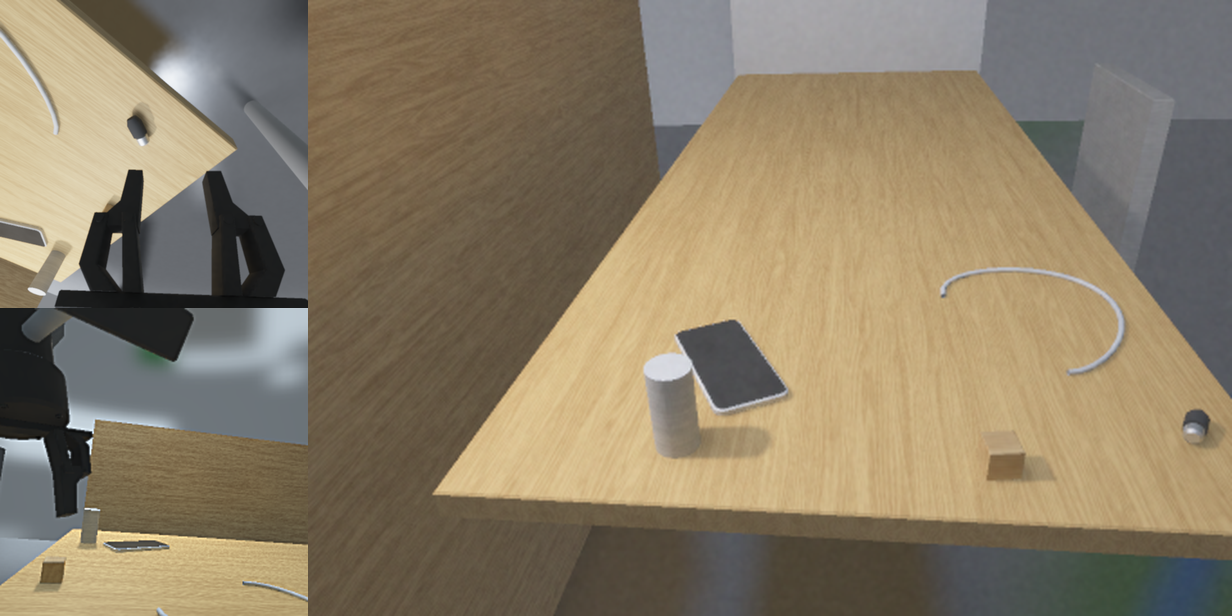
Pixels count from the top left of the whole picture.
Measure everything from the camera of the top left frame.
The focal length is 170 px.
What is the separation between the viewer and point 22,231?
0.408 metres

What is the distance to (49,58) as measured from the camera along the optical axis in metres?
0.193

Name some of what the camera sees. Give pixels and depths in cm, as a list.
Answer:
- cylinder (47, 273): 41.6 cm
- plug (138, 130): 20.7 cm
- phone (23, 232): 41.2 cm

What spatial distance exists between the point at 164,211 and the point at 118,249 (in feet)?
3.375

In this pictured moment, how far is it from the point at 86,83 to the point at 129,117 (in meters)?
0.062

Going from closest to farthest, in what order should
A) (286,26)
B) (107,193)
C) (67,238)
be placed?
(107,193), (67,238), (286,26)

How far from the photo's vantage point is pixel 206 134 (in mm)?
218

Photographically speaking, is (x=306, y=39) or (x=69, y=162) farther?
(x=306, y=39)

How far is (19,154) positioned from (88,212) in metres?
0.157

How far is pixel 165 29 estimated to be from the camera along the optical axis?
90.7 centimetres

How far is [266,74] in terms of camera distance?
0.955 metres

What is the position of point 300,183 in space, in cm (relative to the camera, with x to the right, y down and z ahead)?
(110.4, 22.2, 131.5)

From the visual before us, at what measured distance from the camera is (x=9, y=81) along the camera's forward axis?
0.705 ft

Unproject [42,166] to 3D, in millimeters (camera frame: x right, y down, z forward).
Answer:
(-185, 21, 290)

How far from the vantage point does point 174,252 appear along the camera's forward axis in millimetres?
2115

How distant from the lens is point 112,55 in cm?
18.3

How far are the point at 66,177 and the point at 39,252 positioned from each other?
334 millimetres

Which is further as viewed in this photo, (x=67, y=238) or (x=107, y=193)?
(x=67, y=238)
